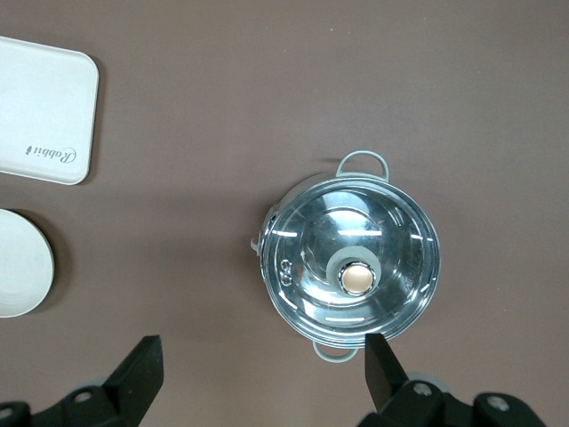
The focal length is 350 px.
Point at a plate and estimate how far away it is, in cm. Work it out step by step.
Position in the image: (27, 257)
Opposite edges: (27, 220), (27, 311)
Size in the image = 311 − 220 = 91 px
Real size ≈ 16.7 cm
Distance = focal length × real size / size in the image = 350 × 16.7 / 91 = 64.2 cm
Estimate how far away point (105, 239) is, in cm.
60.9
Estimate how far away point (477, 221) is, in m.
0.584
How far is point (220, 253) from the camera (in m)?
0.606
